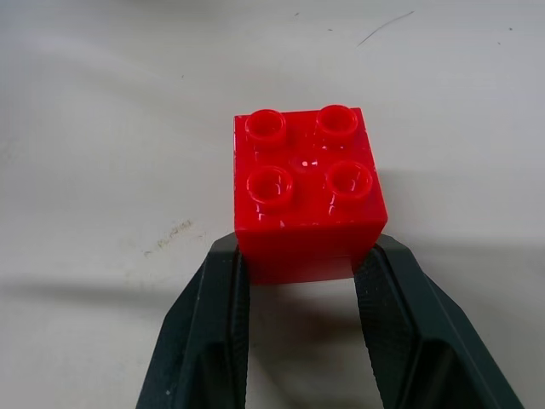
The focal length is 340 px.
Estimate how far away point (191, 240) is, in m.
0.106
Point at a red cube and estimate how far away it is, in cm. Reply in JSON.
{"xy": [311, 209], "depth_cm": 7.0}
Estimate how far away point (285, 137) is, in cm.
7.7
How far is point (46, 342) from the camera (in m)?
0.093
